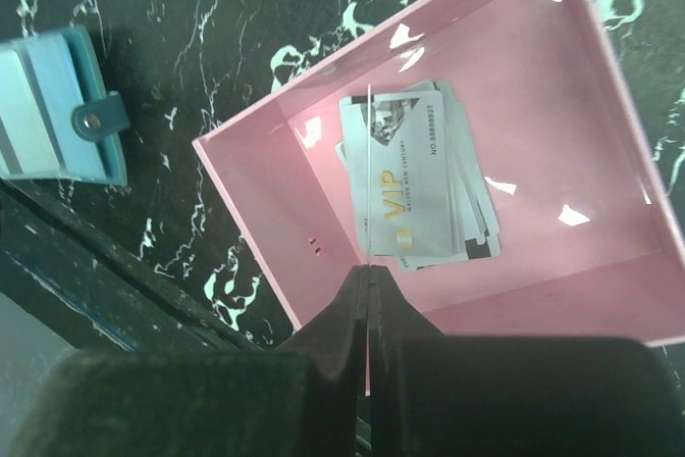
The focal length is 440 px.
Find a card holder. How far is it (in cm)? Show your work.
Location: (52, 120)
Opposite edges: (31, 38), (58, 177)
Apparent size = √((58 − 31)² + (177 − 38)²) = 142 px
Real size ≈ 9.9 cm
Depth = focal length × real size / apparent size = 440 × 9.9 / 142 = 30.7 cm
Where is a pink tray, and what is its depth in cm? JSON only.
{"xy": [595, 277], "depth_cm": 22.0}
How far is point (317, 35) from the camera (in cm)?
24.2
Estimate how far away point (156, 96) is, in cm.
29.5
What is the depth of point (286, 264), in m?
0.22
